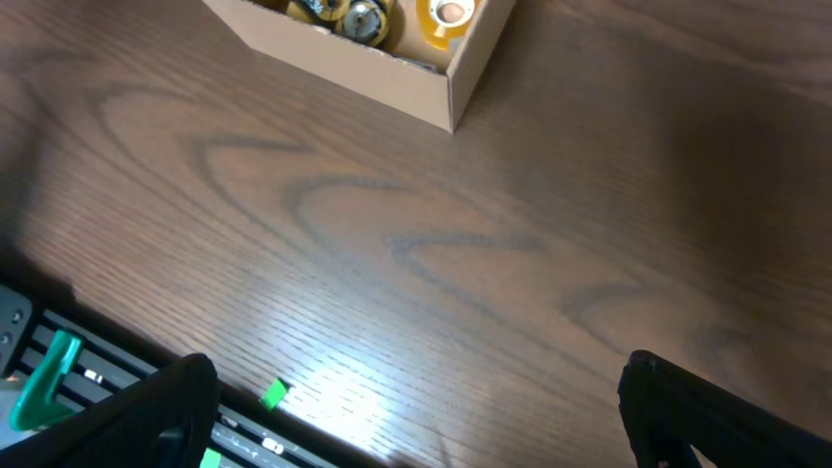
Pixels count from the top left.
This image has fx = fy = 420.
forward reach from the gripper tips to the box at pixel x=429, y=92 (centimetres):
21.0
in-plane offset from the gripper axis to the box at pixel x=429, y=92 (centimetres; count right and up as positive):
(1.0, 4.0)
